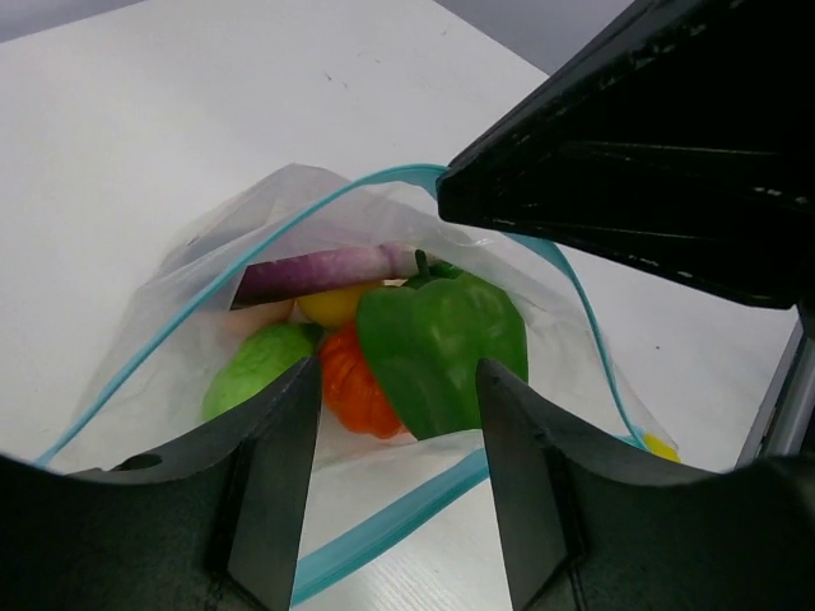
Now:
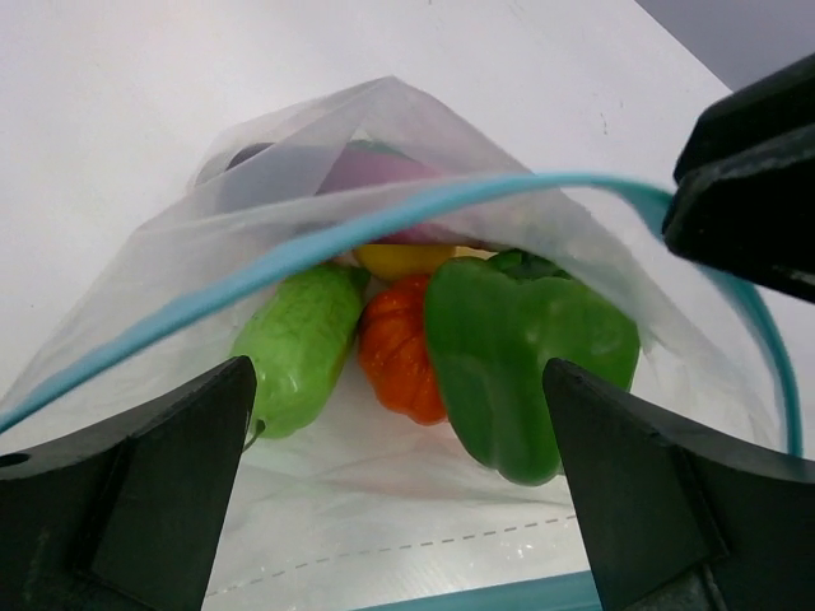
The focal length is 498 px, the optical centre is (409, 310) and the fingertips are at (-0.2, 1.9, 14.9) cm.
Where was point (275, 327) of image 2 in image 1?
[237, 369]
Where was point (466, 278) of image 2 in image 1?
[378, 298]
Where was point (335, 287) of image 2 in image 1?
[287, 336]
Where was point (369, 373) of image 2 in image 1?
[329, 402]
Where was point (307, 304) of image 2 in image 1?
[263, 351]
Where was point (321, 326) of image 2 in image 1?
[276, 364]
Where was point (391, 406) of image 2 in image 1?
[354, 428]
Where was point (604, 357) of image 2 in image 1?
[499, 339]
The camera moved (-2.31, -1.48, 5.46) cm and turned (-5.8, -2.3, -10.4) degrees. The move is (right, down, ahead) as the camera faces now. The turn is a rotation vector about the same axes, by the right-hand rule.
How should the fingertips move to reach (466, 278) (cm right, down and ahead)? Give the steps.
Same point in image 1: (378, 298)
Lens distortion: small
Without the rotation = (378, 298) rotated by (5.8, 2.3, 10.4) degrees = (405, 244)
Parallax in x = 405 - 466 = -61 px
Pixels from centre = 405 - 409 = -4 px
Depth = (focal length * move right - pixels from centre * move ahead) / parallax = (498 * (-2.31) - (-4) * 5.46) / (-61) = (-1150.38 - (-21.84)) / (-61) = -1128.54 / (-61) = 18.5 cm
Right of the camera = (x - centre x) * depth / focal length = (466 - 409) * 18.5 / 498 = 2.1 cm
Down from the camera = (y - centre y) * depth / focal length = (278 - 310) * 18.5 / 498 = -1.2 cm
Offset = (right, down, depth) - fingertips = (2.1, -1.2, 18.5) - (-0.2, 1.9, 14.9) = (2.3, -3.1, 3.6) cm
Between the fingers? no
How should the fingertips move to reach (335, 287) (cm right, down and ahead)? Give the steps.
Same point in image 1: (287, 336)
Lens distortion: small
Without the rotation = (287, 336) rotated by (5.8, 2.3, 10.4) degrees = (310, 265)
Parallax in x = 310 - 335 = -25 px
Pixels from centre = 310 - 409 = -99 px
Depth = (focal length * move right - pixels from centre * move ahead) / parallax = (498 * (-2.31) - (-99) * 5.46) / (-25) = (-1150.38 - (-540.54)) / (-25) = -609.84 / (-25) = 24.4 cm
Right of the camera = (x - centre x) * depth / focal length = (335 - 409) * 24.4 / 498 = -3.6 cm
Down from the camera = (y - centre y) * depth / focal length = (287 - 310) * 24.4 / 498 = -1.1 cm
Offset = (right, down, depth) - fingertips = (-3.6, -1.1, 24.4) - (-0.2, 1.9, 14.9) = (-3.4, -3.0, 9.5) cm
Between the fingers? no
